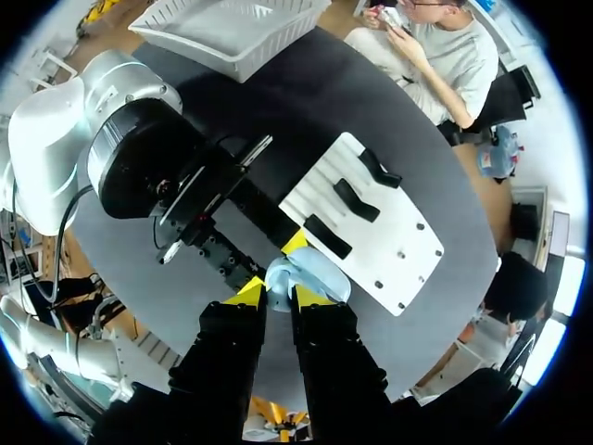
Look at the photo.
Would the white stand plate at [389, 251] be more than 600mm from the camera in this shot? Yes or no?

no

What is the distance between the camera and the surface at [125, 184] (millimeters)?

72

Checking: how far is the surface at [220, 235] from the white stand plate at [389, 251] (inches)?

10.1

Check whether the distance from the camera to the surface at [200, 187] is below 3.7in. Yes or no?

no

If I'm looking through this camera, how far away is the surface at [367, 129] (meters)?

0.272

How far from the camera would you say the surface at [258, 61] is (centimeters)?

23.0

